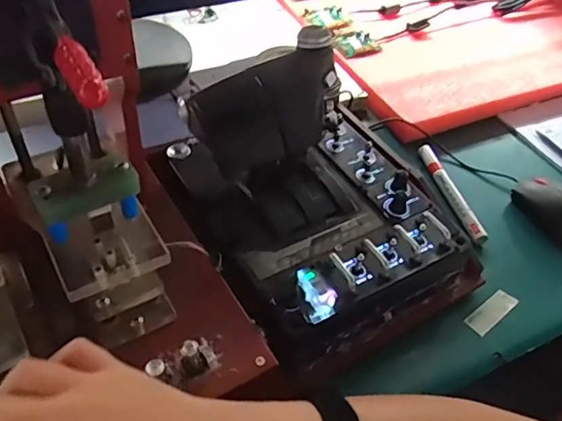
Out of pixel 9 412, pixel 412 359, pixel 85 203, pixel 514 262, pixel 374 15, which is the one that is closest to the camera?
pixel 9 412

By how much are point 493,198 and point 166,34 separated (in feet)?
1.491

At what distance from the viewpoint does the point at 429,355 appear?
18.36 inches

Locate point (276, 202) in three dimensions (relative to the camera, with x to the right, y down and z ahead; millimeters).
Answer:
(-4, -7, 455)

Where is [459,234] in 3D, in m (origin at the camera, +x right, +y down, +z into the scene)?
(0.150, 0.020, 0.444)

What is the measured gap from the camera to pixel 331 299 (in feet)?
1.304

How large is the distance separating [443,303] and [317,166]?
0.167 m

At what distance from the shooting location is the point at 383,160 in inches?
19.92

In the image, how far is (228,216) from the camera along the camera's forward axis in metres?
0.448

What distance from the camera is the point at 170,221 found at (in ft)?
1.415

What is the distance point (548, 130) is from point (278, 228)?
40.9 cm

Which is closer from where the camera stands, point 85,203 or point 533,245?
point 85,203

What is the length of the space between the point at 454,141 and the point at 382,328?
1.063ft

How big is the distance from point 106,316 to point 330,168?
0.236m

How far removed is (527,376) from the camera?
1.916ft

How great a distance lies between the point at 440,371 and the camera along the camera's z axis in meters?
0.457

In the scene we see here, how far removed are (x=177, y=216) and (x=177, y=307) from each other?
9.1 cm

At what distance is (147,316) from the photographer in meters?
0.367

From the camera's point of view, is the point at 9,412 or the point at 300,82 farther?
the point at 300,82

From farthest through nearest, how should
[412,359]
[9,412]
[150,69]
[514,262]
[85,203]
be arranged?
[150,69], [514,262], [412,359], [85,203], [9,412]

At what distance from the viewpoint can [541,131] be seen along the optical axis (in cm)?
65.1

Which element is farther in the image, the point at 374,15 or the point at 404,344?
the point at 374,15

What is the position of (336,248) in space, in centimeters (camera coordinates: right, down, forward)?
(4.5, 3.1, 43.3)
